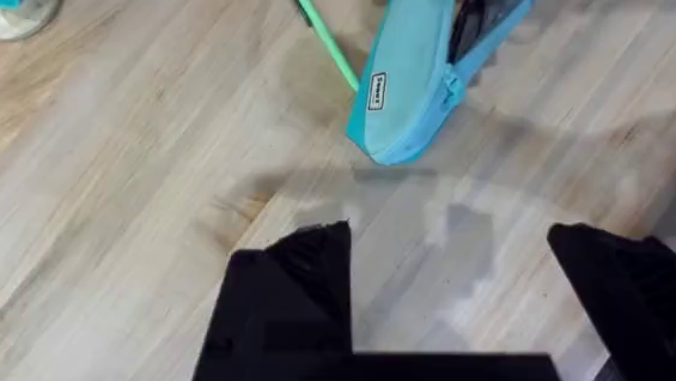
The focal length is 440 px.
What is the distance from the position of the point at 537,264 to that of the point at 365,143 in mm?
209

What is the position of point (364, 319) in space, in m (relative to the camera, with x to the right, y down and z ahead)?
(0.026, 0.124, 0.418)

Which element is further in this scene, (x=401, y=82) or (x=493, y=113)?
(x=493, y=113)

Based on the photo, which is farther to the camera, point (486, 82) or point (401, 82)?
point (486, 82)

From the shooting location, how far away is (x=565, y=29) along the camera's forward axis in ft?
1.433

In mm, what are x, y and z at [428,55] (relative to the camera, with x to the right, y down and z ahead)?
(71, -104, 339)

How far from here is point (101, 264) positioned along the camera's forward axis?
42.0 centimetres

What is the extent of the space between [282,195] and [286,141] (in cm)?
5.3

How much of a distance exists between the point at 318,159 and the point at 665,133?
351 mm

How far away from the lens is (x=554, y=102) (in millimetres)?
432

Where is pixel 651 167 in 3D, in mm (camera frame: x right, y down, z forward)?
(316, -24, 429)

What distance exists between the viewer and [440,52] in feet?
1.094

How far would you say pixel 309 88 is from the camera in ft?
1.414

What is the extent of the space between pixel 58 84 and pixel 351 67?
0.927 ft

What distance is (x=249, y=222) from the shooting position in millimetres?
423

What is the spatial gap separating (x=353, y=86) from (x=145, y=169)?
0.708 feet

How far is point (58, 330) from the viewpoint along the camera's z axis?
1.365 ft

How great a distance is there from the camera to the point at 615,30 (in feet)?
1.434

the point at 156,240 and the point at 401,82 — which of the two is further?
the point at 156,240

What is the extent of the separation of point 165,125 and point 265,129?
95 millimetres

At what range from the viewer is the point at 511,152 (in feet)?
1.407
